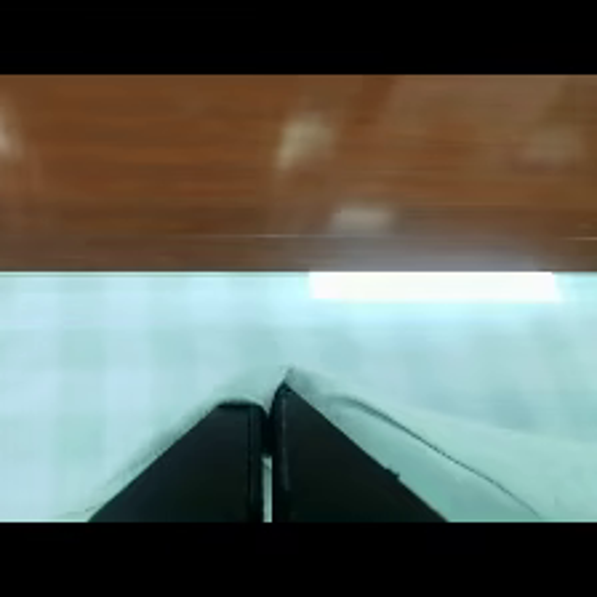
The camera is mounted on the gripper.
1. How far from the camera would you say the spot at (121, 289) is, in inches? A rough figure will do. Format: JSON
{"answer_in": 23}
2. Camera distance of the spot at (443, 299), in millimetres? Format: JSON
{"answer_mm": 654}
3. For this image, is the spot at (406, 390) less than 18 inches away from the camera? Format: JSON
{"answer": false}
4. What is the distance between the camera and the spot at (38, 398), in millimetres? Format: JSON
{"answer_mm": 514}
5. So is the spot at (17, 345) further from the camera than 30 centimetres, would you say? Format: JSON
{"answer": true}
